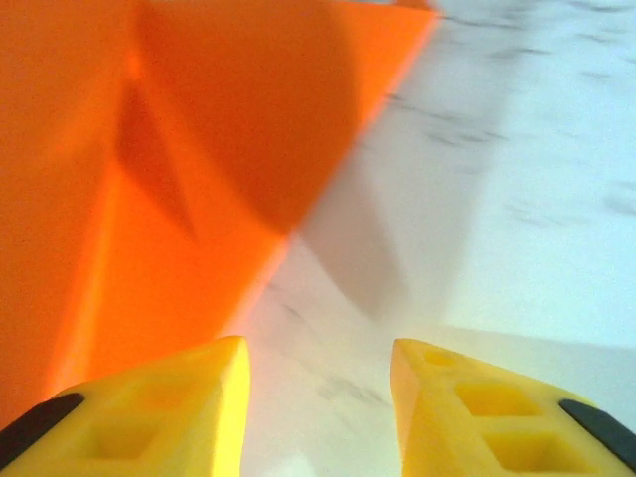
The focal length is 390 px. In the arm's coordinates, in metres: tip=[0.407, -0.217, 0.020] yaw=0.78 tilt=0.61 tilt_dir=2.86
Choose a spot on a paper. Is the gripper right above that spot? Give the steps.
Paper: at (198, 149)
Going straight down, the gripper lands at: (331, 348)
Offset right in the picture ~ -0.042 m
Offset up in the picture ~ 0.056 m
Picture right, in the arm's axes = (cos(yaw), sin(yaw)) = (cos(0.78), sin(0.78)) = (0.711, 0.703)
Picture up, in the arm's axes = (-sin(yaw), cos(yaw)) = (-0.703, 0.711)
Move = offset right * picture right + offset up * picture up = -0.042 * (0.711, 0.703) + 0.056 * (-0.703, 0.711) = (-0.069, 0.010) m
Target = tip + move = (0.407, -0.217) + (-0.069, 0.010) = (0.338, -0.207) m
Length of the move = sqrt((-0.069)**2 + 0.010**2) = 0.070 m
Lined up (within 0.02 m)? 0.070 >= 0.02, so no
